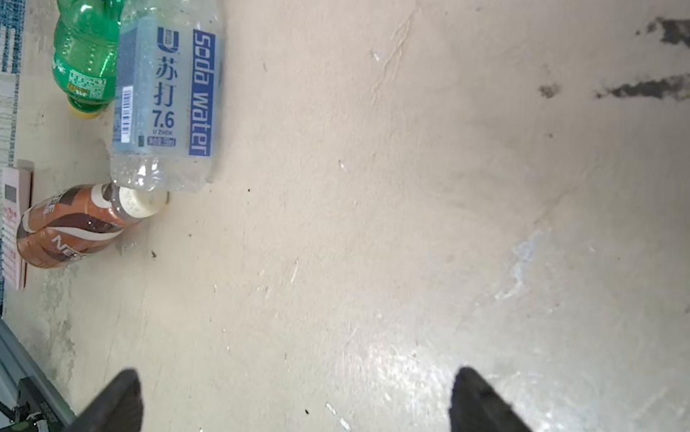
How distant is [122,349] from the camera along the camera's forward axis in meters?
0.36

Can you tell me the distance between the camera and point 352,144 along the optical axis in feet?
0.69

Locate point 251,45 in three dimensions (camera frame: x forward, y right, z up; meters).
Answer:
(0.252, -0.060, 0.101)

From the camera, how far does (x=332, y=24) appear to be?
0.21 meters

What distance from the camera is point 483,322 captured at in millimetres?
181

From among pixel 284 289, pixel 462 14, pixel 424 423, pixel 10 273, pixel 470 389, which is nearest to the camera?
pixel 470 389

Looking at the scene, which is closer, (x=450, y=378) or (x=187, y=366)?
(x=450, y=378)

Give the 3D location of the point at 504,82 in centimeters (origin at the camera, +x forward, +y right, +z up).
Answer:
(16.9, 6.1, 5.0)

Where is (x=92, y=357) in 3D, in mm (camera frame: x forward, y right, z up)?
(404, -245, -127)

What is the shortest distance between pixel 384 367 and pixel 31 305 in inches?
20.65

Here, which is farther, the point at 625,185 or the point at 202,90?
the point at 202,90

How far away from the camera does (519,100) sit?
16.6 centimetres

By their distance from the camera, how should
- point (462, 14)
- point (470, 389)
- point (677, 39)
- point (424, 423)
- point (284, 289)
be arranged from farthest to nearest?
point (284, 289), point (424, 423), point (462, 14), point (677, 39), point (470, 389)

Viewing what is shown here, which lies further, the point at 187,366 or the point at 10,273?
the point at 10,273

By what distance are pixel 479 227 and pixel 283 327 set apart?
0.406ft

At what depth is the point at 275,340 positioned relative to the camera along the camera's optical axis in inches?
9.86

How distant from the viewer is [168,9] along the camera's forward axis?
23.1 cm

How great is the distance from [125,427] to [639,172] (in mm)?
161

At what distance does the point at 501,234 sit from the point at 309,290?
104mm

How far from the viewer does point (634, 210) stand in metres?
0.15

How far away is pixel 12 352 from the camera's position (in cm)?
57.2

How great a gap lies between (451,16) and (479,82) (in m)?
0.03

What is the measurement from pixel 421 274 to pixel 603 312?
0.07 meters
